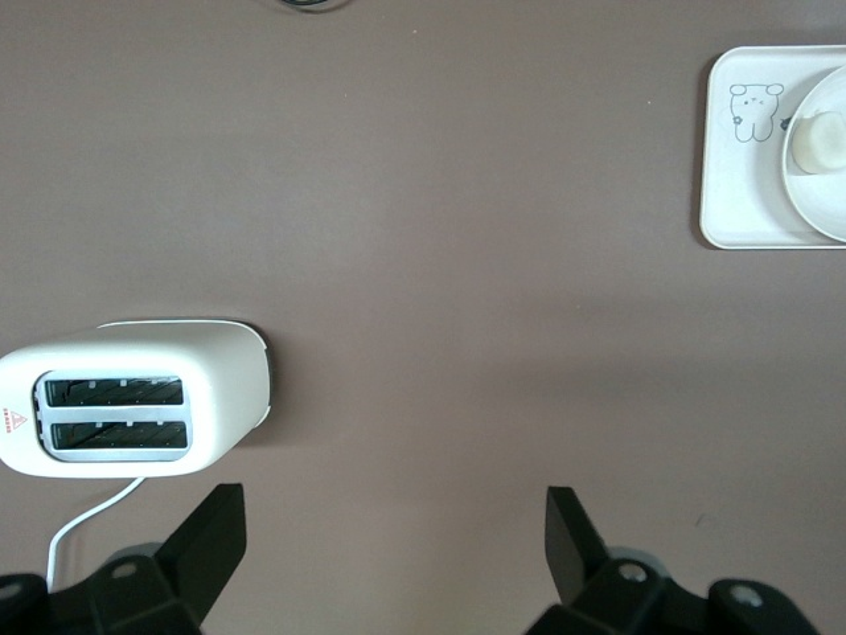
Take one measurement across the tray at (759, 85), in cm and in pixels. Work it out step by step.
True size ≈ 22.3 cm
Edge pixels: (773, 46), (773, 248)
Size in the image = 248 − 46 = 202 px
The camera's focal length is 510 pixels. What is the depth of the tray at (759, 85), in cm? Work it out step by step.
Depth = focal length × true size ÷ size in the image = 510 × 22.3 ÷ 202 = 56.3 cm
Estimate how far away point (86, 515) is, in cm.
65.1
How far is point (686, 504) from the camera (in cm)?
64.1
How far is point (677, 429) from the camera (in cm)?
62.9
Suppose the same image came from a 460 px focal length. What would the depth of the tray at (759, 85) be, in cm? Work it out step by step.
Depth = focal length × true size ÷ size in the image = 460 × 22.3 ÷ 202 = 50.8 cm
